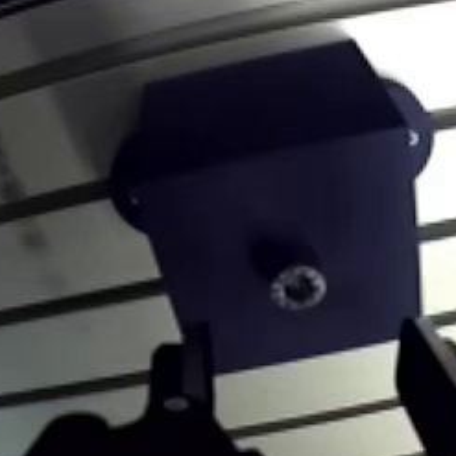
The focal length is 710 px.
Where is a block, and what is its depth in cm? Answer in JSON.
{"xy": [272, 196], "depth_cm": 18.5}
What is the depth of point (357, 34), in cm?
22.6
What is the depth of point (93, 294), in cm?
30.2
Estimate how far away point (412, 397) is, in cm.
16.3
